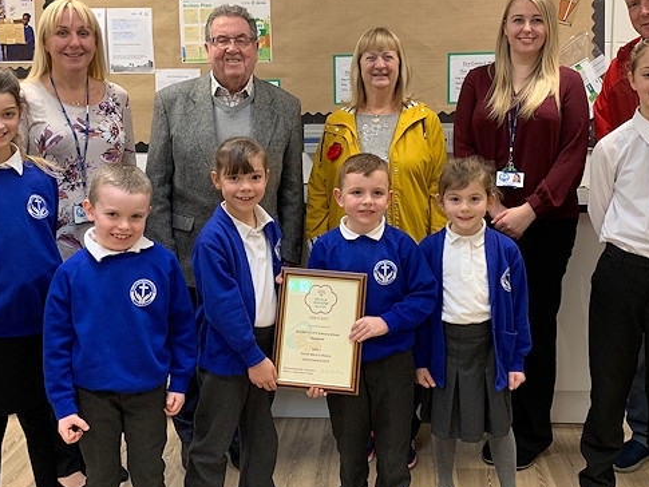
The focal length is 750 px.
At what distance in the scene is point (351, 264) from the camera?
2141 millimetres

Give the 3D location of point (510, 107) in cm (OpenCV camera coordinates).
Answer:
(61, -45, 247)

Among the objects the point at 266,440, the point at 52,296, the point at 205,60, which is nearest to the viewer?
the point at 52,296

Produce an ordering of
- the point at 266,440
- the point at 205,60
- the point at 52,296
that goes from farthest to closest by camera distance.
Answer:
the point at 205,60 > the point at 266,440 > the point at 52,296

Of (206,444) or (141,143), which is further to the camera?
(141,143)

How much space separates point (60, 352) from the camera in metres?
1.92

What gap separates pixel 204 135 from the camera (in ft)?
8.08

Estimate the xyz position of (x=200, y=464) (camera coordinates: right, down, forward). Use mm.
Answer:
(-357, 636, 2160)

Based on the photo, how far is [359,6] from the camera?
336cm

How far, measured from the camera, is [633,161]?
6.81ft

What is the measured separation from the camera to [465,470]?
270cm

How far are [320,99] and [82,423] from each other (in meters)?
2.00

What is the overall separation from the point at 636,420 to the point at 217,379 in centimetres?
160

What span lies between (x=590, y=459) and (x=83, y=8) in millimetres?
2068

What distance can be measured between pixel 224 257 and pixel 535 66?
1.25m

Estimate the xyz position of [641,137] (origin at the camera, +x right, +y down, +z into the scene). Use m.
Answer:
(0.88, -0.29, 2.06)

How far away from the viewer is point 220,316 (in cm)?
204

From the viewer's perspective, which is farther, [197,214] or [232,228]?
[197,214]

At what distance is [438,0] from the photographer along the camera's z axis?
333cm

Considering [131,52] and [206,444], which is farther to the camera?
[131,52]

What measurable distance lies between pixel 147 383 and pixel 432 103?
203 centimetres

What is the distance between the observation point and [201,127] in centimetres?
247

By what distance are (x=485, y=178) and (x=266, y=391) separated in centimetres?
89
